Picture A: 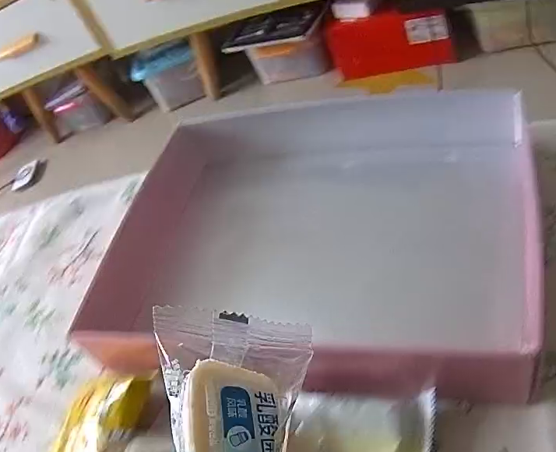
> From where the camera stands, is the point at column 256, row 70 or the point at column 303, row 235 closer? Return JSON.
{"result": "point at column 303, row 235"}
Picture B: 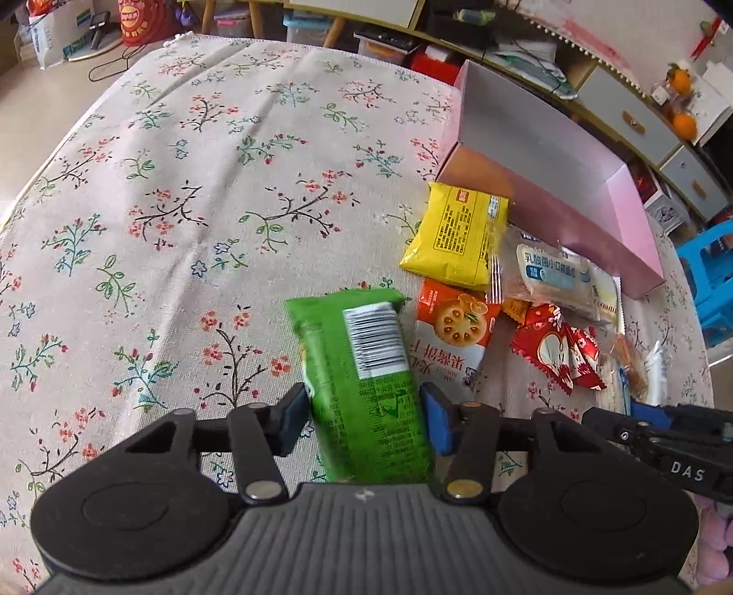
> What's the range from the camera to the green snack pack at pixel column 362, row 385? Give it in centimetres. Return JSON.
{"result_cm": 13.1}
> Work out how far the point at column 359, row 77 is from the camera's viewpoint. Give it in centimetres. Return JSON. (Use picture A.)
{"result_cm": 110.5}
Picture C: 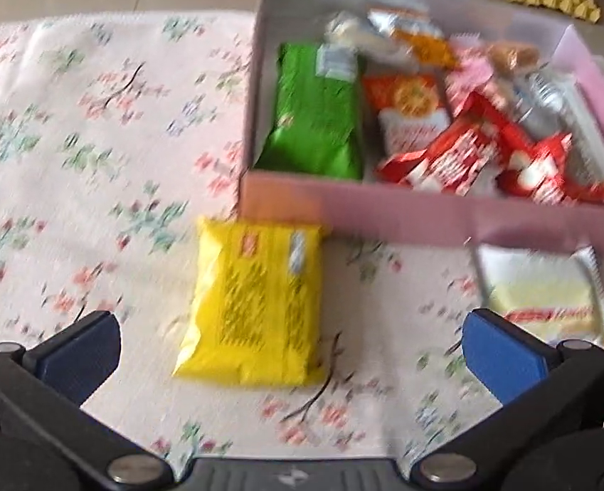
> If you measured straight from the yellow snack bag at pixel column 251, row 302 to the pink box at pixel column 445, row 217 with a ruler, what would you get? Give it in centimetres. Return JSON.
{"result_cm": 10.4}
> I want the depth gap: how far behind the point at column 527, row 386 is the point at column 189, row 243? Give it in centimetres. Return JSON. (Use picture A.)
{"result_cm": 16.9}
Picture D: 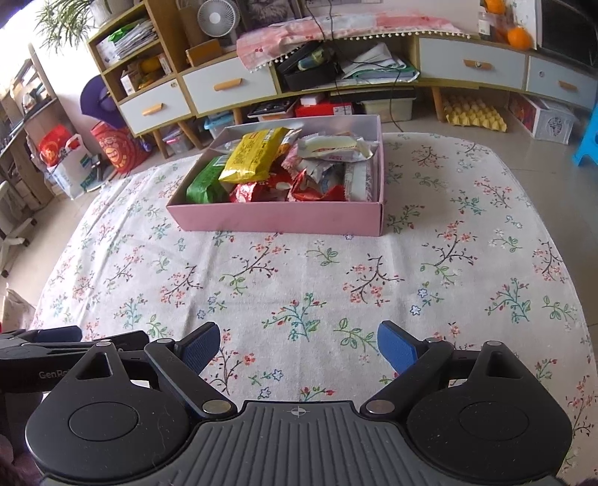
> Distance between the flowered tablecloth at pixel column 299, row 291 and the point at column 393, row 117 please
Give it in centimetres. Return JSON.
{"result_cm": 102.3}
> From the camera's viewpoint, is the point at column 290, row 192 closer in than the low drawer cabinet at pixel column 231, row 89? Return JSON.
{"result": true}
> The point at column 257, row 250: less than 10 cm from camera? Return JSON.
{"result": false}
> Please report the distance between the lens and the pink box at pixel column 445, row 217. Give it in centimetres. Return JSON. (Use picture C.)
{"result_cm": 25.4}
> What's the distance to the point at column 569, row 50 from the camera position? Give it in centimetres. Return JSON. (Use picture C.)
{"result_cm": 36.5}
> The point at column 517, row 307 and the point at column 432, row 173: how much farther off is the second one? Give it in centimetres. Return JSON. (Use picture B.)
{"result_cm": 5.3}
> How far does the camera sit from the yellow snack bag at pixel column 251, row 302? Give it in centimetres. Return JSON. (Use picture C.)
{"result_cm": 22.4}
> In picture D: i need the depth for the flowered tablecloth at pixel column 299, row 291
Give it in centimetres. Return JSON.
{"result_cm": 25.9}
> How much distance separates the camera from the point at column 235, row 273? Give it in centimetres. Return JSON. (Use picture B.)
{"result_cm": 18.1}
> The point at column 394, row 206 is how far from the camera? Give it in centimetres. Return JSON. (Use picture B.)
{"result_cm": 22.9}
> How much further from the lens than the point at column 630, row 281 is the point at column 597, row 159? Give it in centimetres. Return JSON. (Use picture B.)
{"result_cm": 7.8}
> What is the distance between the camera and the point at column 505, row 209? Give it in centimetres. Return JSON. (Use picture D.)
{"result_cm": 26.2}
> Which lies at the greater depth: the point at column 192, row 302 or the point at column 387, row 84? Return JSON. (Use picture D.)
{"result": "point at column 387, row 84"}
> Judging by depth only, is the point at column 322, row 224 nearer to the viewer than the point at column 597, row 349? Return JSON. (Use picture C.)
{"result": false}
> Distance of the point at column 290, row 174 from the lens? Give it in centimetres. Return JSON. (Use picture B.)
{"result_cm": 21.9}
